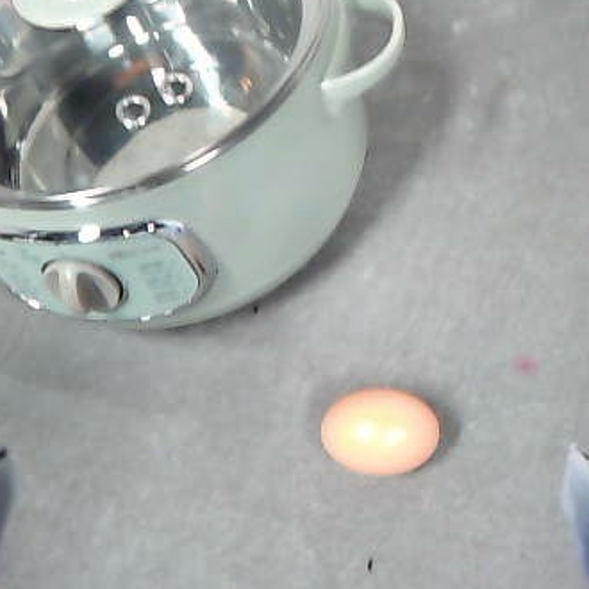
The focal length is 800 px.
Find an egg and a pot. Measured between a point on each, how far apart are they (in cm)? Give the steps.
Egg: pixel (381, 431), depth ~ 38.6 cm
Pot: pixel (141, 104), depth ~ 50.4 cm
Difference in the image plane ~ 23.4 cm
Depth difference = 50.4 - 38.6 = 11.8 cm
Distance = sqrt(difference in the image plane**2 + depth difference**2) = sqrt(23.4**2 + 11.8**2) = 26.2 cm
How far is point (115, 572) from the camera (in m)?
0.415
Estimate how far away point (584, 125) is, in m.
0.496
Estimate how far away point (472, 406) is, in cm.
42.2
